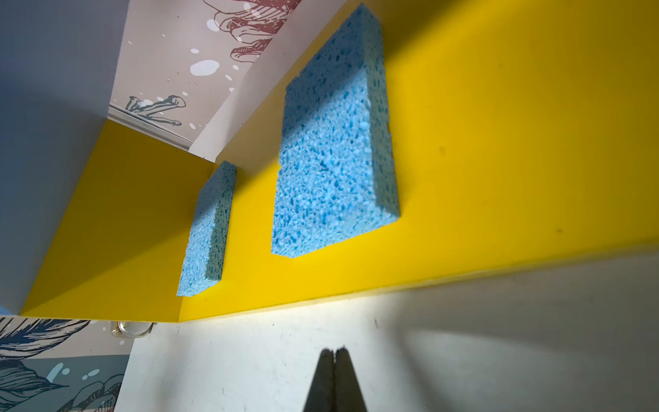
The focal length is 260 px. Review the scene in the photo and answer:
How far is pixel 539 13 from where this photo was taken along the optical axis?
87 mm

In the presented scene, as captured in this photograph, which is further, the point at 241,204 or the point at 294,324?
the point at 241,204

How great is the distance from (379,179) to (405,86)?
1.99 inches

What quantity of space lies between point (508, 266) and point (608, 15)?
7.1 cm

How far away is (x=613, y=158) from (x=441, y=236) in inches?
1.82

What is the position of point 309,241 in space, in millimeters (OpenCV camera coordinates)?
(-10, 16, 128)

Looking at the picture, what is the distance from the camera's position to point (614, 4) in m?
0.07

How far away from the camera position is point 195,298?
0.27 m

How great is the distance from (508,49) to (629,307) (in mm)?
81

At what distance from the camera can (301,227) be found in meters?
0.13

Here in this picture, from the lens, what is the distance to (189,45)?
1.450 feet

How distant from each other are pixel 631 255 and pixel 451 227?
0.04m

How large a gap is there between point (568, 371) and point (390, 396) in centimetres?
5.9

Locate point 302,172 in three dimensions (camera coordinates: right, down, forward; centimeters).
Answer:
(-1.5, -1.7, 14.3)

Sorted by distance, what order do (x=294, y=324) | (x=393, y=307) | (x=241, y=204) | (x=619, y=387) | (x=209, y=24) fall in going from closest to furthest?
(x=619, y=387), (x=393, y=307), (x=294, y=324), (x=241, y=204), (x=209, y=24)

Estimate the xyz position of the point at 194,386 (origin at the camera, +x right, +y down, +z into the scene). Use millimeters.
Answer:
(-123, 155, 238)

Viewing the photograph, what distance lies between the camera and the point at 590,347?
0.06 metres

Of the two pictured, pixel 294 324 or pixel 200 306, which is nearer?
pixel 294 324

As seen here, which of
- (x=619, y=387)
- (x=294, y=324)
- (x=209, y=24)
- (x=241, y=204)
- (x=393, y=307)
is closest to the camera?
(x=619, y=387)

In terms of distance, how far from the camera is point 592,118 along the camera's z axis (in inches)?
2.69

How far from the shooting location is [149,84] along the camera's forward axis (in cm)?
53.2

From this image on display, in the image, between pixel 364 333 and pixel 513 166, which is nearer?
pixel 513 166

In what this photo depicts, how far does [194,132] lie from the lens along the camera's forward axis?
650mm
